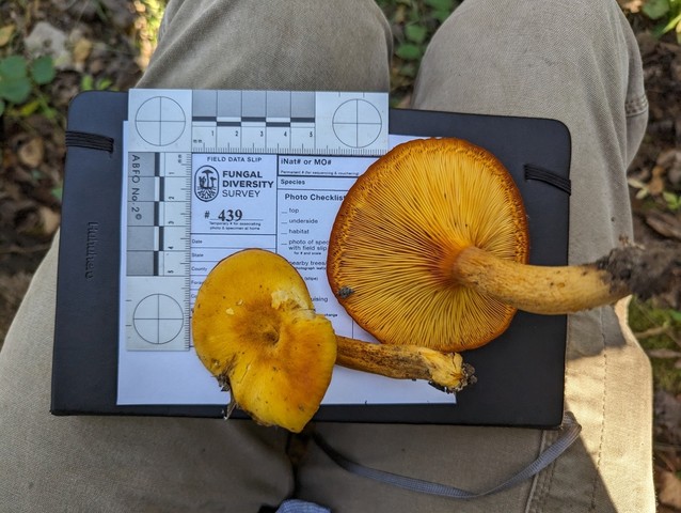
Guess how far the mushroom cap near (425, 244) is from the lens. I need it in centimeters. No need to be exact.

29 centimeters, roughly.

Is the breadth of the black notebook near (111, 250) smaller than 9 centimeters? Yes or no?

no

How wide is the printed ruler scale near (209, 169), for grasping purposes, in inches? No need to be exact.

Something like 4 inches.

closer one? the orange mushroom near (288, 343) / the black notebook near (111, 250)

The closer one is the orange mushroom.

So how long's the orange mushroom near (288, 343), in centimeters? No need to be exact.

Approximately 10 centimeters.

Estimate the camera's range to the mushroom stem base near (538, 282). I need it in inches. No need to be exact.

Estimated at 11 inches.

